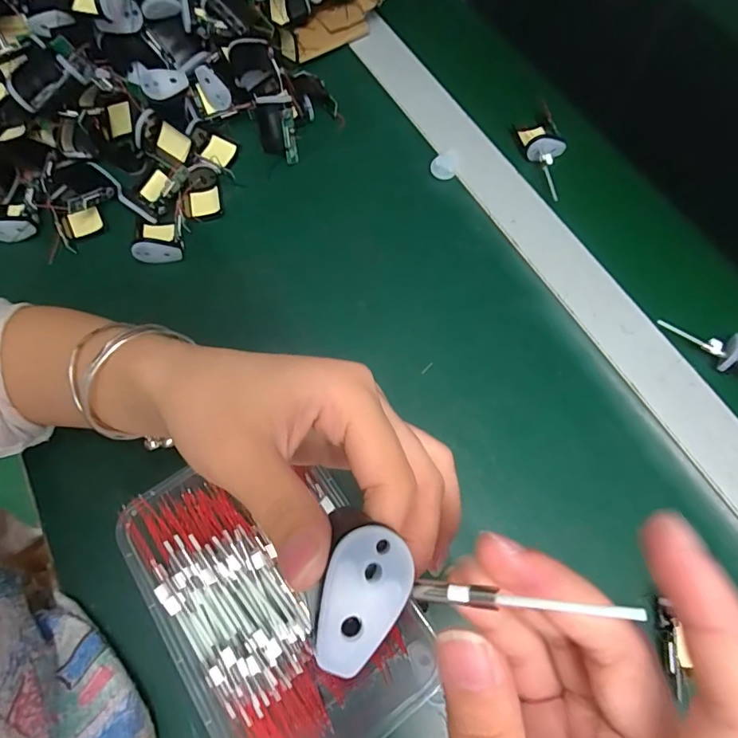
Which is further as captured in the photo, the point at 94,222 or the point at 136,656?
the point at 94,222

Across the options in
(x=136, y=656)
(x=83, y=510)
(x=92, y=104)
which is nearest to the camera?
(x=136, y=656)

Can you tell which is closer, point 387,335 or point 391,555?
point 391,555

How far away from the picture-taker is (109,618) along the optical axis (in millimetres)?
286

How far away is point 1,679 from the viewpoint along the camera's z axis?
21.6cm

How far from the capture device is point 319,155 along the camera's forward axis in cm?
42.5

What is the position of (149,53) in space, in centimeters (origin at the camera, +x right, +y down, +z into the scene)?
(-18.3, -26.2, 38.8)

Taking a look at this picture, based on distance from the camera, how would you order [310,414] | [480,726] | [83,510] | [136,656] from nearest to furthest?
1. [480,726]
2. [310,414]
3. [136,656]
4. [83,510]

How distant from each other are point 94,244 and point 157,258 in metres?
0.064

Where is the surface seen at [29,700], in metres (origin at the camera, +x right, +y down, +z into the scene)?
(-0.163, 0.159, 0.224)

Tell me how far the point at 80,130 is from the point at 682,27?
3.320 ft

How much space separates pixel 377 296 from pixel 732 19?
919mm

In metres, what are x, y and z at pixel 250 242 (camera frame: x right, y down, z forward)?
(-0.098, -0.105, 0.388)

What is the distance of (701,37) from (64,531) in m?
1.187

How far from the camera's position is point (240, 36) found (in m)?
0.395

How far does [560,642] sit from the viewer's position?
5.33 inches

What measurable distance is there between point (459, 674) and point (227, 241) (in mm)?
359

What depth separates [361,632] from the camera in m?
0.117

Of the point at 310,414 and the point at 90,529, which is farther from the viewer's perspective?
the point at 90,529

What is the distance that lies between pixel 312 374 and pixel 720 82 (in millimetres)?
1133

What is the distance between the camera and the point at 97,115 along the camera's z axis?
1.275 feet

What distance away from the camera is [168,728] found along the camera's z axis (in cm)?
26.6

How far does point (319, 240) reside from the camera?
1.267 ft
